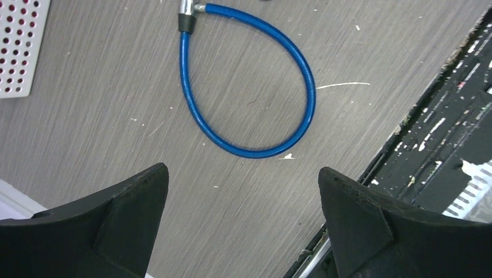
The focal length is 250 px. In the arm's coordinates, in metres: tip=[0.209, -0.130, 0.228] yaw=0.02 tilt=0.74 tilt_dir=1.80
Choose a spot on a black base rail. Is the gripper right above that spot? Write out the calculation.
Black base rail: at (441, 139)
Going straight down, the gripper lands at: (271, 130)
Gap right in the picture: about 0.221 m
Gap up in the picture: about -0.007 m
Picture right, in the arm's axes = (cos(yaw), sin(yaw)) = (cos(0.02), sin(0.02)) = (1.000, 0.020)
Picture up, in the arm's axes = (-sin(yaw), cos(yaw)) = (-0.020, 1.000)
Move = gap right * picture right + gap up * picture up = 0.221 * (1.000, 0.020) + (-0.007) * (-0.020, 1.000) = (0.221, -0.003) m
New position = tip + move = (0.209, -0.130) + (0.221, -0.003) = (0.430, -0.133) m
Distance to move = sqrt(0.221^2 + (-0.003)^2) = 0.221 m
Lined up (within 0.02 m)? 0.221 >= 0.02, so no
